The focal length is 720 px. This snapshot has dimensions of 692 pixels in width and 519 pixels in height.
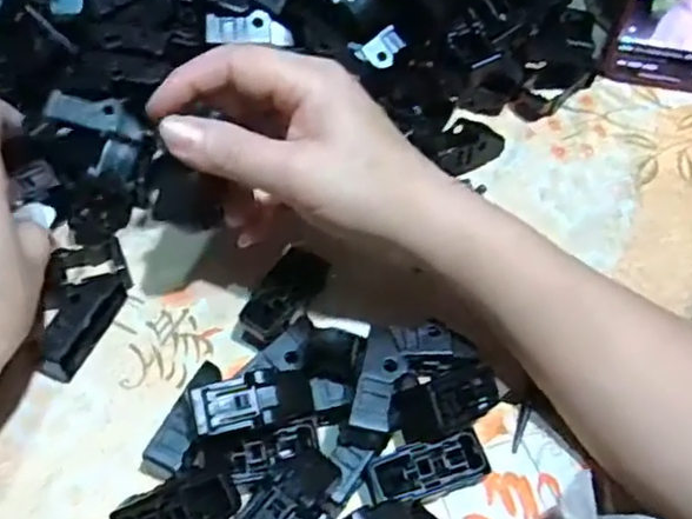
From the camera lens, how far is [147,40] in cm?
38.3

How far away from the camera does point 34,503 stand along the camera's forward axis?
291mm

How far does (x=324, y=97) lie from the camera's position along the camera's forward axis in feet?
0.891

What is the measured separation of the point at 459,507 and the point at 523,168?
196mm

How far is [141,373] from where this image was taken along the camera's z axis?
32.5cm

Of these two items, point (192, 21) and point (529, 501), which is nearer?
point (529, 501)

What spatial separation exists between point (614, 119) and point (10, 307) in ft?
1.148

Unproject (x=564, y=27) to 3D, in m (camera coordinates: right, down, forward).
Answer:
(0.140, -0.148, 0.458)

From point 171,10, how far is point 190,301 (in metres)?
0.161

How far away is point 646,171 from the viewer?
415 millimetres

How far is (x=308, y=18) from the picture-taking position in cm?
41.7

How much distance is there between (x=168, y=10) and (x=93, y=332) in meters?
0.177

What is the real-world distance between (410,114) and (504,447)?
19.9 cm

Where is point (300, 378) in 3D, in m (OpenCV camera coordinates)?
(-0.019, 0.050, 0.302)

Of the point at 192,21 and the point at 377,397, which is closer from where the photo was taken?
the point at 377,397

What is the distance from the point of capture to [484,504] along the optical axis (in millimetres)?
303

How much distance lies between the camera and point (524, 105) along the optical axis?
43.4 centimetres

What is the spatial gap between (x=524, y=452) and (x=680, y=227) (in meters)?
0.167

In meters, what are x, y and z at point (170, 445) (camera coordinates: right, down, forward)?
(-0.070, 0.075, 0.288)

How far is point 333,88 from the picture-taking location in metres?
0.273
